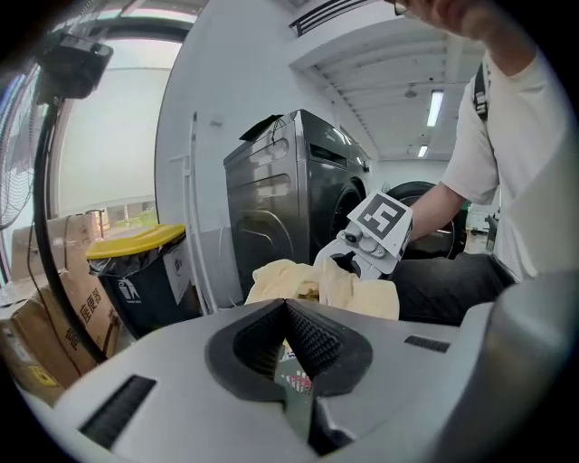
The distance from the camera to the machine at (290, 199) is 333 millimetres.
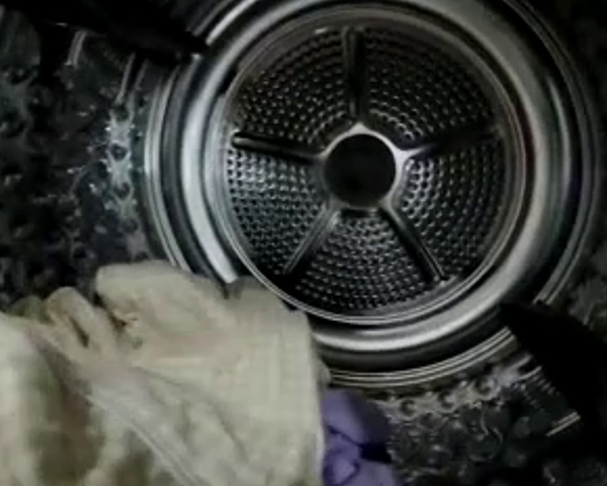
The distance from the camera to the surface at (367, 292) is 435 millimetres.
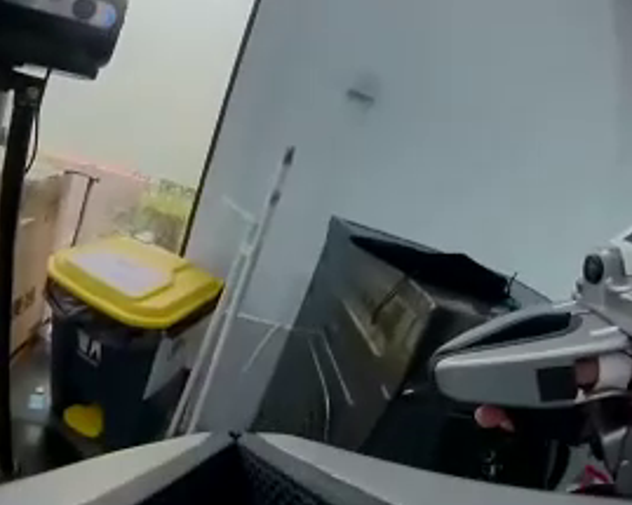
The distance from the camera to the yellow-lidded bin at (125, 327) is 671 millimetres.
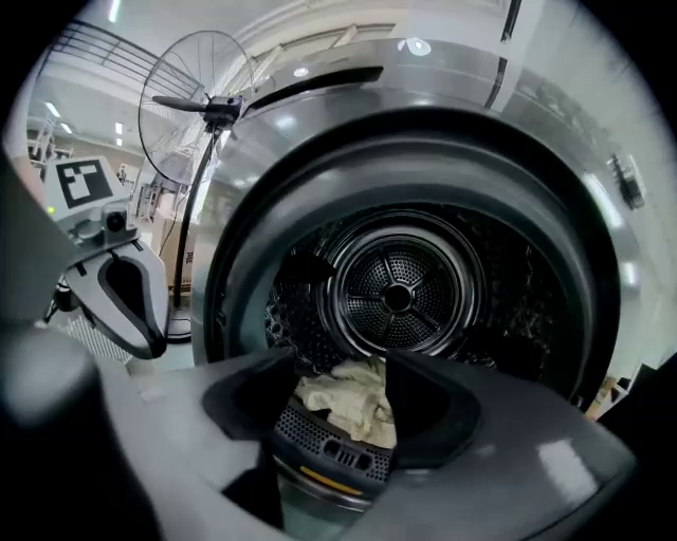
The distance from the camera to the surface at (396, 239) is 528 millimetres.
